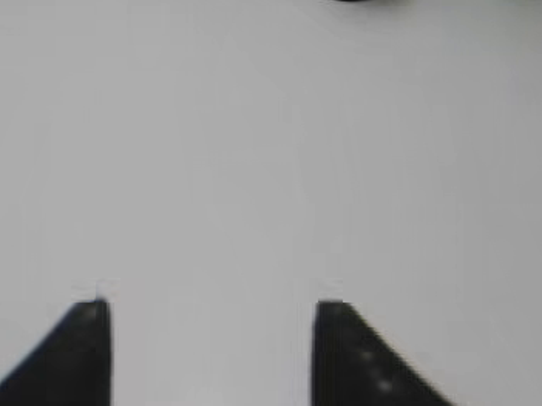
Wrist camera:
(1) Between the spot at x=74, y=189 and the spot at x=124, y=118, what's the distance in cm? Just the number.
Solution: 6.0
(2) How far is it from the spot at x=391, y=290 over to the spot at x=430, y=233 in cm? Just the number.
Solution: 4.2
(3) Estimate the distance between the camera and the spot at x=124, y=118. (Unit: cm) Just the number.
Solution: 45.6
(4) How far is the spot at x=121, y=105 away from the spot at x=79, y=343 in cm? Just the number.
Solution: 37.7
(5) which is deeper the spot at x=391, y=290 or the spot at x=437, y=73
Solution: spot at x=437, y=73
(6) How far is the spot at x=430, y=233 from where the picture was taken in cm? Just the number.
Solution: 41.2
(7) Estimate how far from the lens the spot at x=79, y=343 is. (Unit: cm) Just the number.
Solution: 10.1
